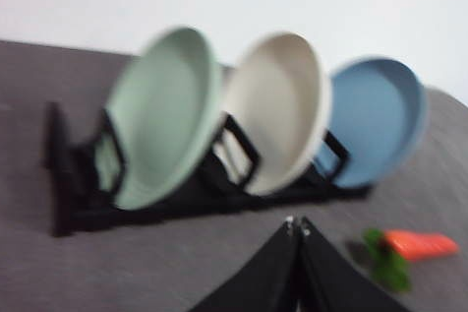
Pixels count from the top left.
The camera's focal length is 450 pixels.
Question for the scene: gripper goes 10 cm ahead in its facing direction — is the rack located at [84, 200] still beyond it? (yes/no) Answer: yes
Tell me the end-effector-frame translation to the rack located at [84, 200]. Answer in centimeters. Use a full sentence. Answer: Move the gripper 21.5 cm left, 14.1 cm down and 28.8 cm forward.
